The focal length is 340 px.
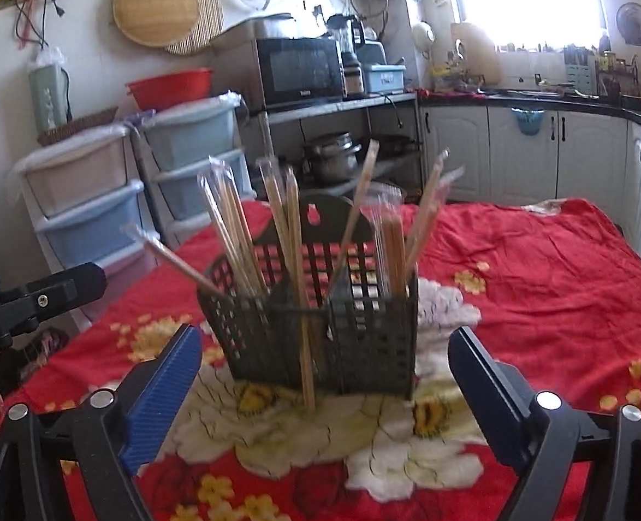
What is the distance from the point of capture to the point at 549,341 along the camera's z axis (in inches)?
10.37

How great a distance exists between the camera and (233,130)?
100.9 cm

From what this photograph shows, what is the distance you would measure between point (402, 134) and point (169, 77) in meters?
1.514

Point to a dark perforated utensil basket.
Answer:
[356, 346]

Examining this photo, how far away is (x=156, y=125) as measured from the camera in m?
0.793

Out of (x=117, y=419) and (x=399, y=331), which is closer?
(x=117, y=419)

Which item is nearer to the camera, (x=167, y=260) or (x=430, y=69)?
(x=167, y=260)

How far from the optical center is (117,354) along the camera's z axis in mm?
367

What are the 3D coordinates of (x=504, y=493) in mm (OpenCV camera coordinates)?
(124, 162, 162)

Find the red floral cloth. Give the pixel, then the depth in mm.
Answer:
(546, 291), 327 mm

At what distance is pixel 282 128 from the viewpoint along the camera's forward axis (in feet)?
5.140

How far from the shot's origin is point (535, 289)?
0.335 meters

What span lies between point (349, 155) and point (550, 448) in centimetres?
143.7

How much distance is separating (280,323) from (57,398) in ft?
1.015

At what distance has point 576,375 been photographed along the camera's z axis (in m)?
0.219

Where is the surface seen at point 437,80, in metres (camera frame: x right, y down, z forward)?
(0.829, -1.267, 2.028)

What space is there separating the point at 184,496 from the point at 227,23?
160.7 centimetres

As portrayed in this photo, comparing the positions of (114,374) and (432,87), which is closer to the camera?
(114,374)

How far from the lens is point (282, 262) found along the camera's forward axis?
1.031ft
